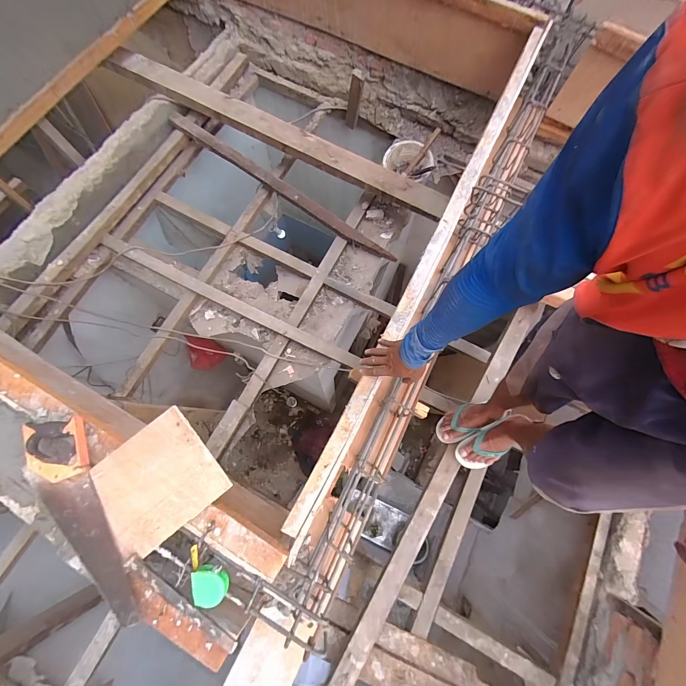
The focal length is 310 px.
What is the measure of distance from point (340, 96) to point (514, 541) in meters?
2.590

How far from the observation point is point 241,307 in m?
1.408

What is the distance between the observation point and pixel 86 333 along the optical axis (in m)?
1.778

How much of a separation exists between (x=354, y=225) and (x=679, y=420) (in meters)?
1.394

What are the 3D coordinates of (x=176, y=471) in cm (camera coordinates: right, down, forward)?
(-34.4, 26.7, 64.3)

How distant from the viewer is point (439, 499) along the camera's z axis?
110.5cm

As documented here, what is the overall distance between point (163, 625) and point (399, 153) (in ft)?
6.234

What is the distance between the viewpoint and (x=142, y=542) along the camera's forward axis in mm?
623

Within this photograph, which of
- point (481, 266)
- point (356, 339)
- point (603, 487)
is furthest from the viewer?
point (356, 339)

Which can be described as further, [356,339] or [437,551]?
[356,339]

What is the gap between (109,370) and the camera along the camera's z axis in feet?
6.495

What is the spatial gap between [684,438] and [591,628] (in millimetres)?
1077

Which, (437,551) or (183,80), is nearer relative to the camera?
(437,551)

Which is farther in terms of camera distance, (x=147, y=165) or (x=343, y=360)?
(x=147, y=165)

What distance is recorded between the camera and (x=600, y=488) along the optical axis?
54.1 centimetres

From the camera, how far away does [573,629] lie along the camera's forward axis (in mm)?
1065

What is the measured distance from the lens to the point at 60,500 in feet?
2.057

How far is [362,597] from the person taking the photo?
114.9cm

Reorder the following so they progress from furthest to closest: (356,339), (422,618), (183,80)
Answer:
(356,339) → (183,80) → (422,618)

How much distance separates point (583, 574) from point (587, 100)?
5.945 feet

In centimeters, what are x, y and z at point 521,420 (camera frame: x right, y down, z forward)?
(59.2, 25.8, 102.8)

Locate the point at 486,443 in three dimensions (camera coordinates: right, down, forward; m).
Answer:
(0.488, 0.340, 1.054)

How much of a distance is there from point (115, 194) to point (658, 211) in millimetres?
1943
